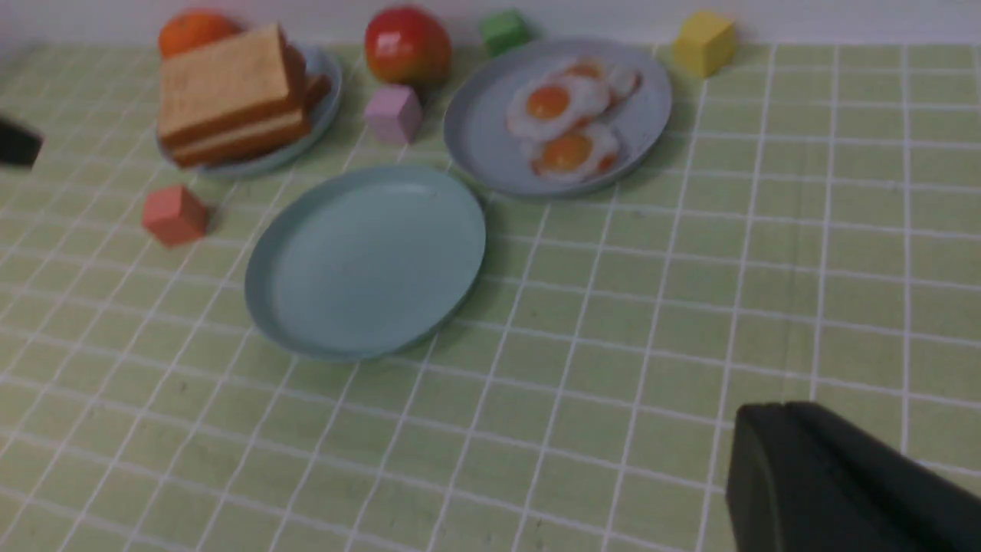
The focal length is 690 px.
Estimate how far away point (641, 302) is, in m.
0.460
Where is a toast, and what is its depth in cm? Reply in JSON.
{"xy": [233, 83], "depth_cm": 60.6}
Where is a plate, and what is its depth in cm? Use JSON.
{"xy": [365, 257], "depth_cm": 53.3}
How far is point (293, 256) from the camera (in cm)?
54.9
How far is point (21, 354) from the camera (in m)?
0.555
